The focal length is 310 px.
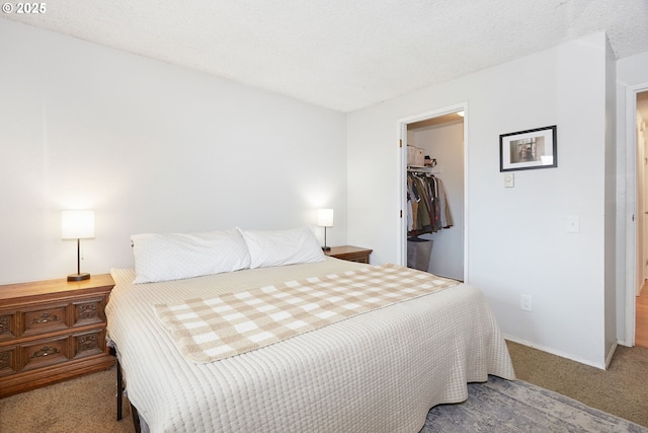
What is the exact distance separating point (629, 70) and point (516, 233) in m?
1.52

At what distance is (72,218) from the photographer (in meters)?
2.11

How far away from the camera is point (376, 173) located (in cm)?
367

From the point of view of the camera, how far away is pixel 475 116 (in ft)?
9.14

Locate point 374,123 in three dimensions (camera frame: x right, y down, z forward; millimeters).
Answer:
(590, -1097, 3676)

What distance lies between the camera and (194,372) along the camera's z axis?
98 centimetres

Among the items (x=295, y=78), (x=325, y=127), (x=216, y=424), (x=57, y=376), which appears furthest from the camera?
(x=325, y=127)

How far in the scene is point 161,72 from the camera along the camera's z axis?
2.65 meters

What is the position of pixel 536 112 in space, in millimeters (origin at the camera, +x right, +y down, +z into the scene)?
(1655, -814, 2436)

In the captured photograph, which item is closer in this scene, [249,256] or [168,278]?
[168,278]

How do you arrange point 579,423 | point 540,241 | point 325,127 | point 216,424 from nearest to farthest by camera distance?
point 216,424, point 579,423, point 540,241, point 325,127

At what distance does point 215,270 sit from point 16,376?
1258mm

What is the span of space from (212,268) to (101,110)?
149 cm

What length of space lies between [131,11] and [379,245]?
300 centimetres

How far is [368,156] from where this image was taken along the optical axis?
3.76 m

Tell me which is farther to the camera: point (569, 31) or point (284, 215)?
point (284, 215)

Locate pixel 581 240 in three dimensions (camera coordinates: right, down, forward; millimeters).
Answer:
(1854, 175, 2246)

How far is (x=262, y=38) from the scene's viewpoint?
222cm

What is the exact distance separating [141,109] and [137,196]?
72 centimetres

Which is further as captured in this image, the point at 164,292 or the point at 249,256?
the point at 249,256

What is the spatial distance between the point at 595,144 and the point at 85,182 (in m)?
3.69

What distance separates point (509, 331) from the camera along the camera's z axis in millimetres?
2629

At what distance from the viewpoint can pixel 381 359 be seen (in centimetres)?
128
